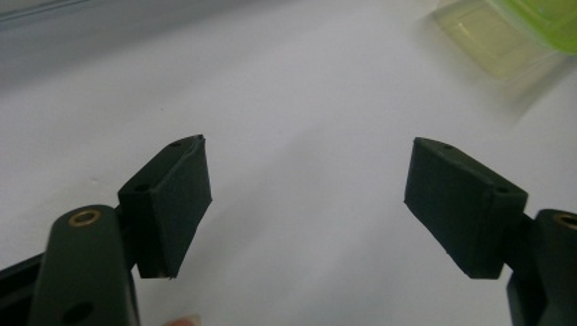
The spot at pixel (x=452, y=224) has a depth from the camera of 88 millimetres.
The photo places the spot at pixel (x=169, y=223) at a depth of 77 millimetres.
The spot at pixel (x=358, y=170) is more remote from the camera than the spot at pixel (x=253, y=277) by 40 millimetres.
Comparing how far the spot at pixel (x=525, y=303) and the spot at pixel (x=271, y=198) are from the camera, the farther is the spot at pixel (x=271, y=198).
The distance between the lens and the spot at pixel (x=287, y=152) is 162 millimetres.
